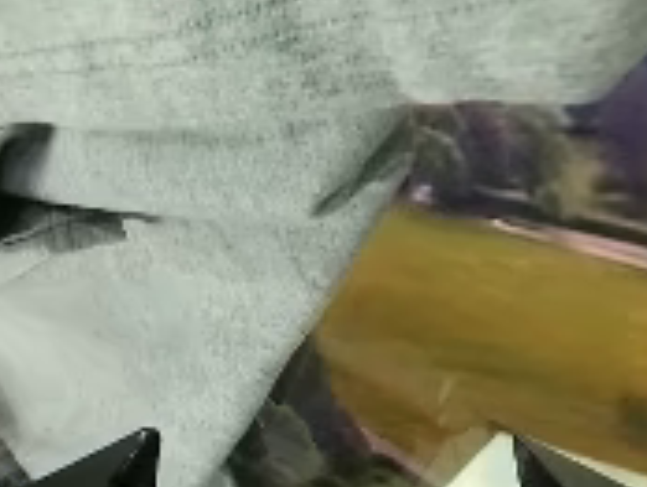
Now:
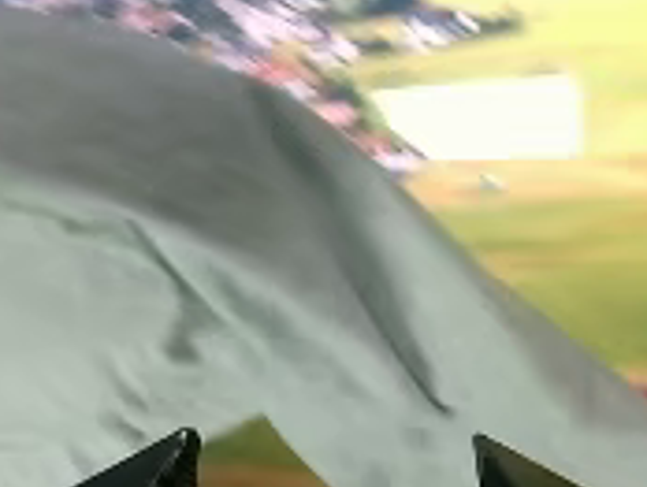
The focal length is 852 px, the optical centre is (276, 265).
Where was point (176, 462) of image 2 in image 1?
on the gripper
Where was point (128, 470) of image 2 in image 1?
on the gripper
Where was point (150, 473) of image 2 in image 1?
on the gripper
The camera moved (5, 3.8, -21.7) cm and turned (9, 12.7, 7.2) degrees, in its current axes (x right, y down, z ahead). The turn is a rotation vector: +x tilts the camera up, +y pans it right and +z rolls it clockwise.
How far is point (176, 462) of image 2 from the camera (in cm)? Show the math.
In image 1: it moves with the camera, so can't triangulate
Estimated depth ≈ 17.4 cm
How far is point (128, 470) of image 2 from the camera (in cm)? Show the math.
In image 1: it moves with the camera, so can't triangulate
Estimated depth ≈ 16.4 cm
